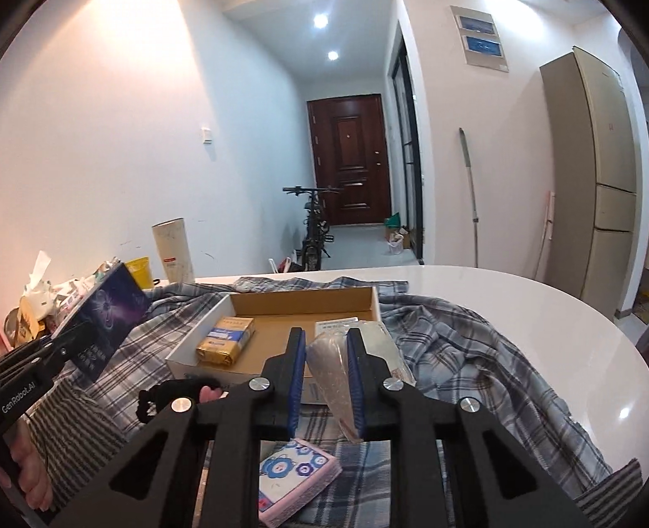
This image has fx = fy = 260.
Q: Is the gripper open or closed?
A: It is open.
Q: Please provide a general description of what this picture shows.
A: A black gripper faces an open cardboard box and assorted small items resting on plaid fabric on a white table, with a bicycle and a dark wooden door in the background.
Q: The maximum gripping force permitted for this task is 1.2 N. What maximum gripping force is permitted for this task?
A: The maximum permitted gripping force is 1.2 N.
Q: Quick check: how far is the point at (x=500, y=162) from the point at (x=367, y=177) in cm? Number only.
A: 287.9
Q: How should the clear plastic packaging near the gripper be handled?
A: Gently, with a light grip.
